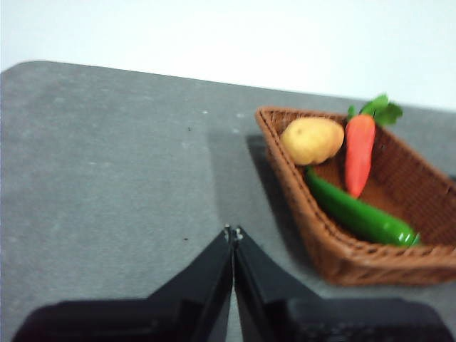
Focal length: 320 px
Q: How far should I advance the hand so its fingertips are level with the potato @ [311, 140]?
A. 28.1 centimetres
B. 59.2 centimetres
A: A
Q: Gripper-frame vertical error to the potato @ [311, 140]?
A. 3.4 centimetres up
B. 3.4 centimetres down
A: B
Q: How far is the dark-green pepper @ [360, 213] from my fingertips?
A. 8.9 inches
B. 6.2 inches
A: A
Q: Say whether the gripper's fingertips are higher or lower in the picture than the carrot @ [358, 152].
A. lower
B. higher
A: A
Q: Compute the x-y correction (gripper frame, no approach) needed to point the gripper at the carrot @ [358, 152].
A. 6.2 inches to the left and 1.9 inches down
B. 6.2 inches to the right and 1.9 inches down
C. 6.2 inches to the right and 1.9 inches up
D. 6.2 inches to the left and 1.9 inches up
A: B
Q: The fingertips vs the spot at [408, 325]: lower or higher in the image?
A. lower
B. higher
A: B
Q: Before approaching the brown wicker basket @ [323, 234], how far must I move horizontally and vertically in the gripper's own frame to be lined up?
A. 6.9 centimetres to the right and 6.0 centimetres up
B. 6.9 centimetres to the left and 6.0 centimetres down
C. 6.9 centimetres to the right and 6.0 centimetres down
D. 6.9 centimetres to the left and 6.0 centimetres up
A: C
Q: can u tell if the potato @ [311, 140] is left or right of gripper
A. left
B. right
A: B
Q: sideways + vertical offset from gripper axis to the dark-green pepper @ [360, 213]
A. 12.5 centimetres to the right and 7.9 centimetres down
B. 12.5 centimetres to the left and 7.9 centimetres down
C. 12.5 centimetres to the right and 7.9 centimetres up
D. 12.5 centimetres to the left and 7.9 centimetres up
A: A
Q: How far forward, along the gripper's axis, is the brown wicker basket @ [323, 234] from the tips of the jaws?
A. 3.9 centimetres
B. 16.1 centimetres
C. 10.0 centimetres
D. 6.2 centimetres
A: C
